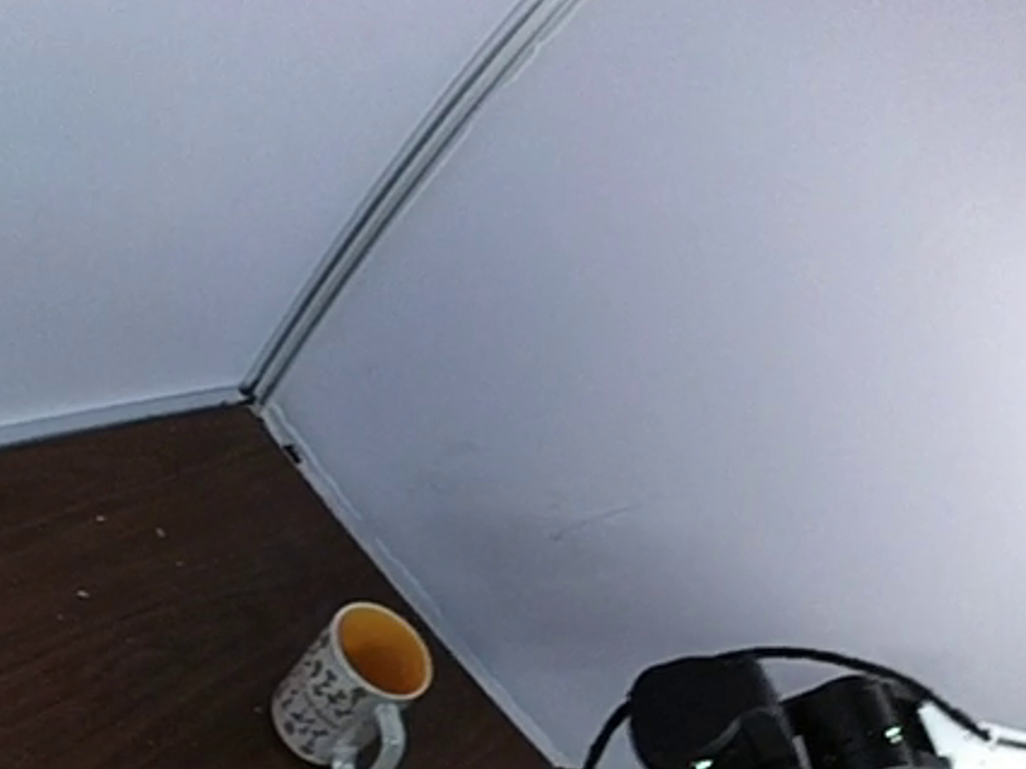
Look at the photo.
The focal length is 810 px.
grip width for the patterned mug (centimetres):
9.2
